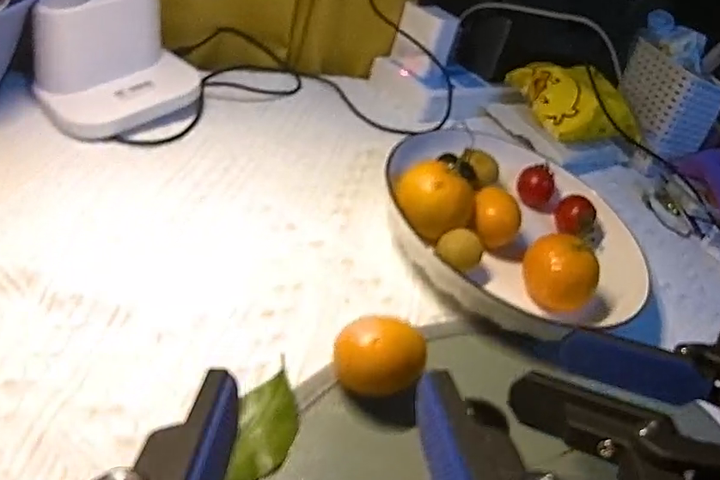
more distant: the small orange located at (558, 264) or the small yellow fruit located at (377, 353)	the small orange
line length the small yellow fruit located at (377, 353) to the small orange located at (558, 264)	12.4cm
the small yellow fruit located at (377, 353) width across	3.6cm
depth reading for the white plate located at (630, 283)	28.7cm
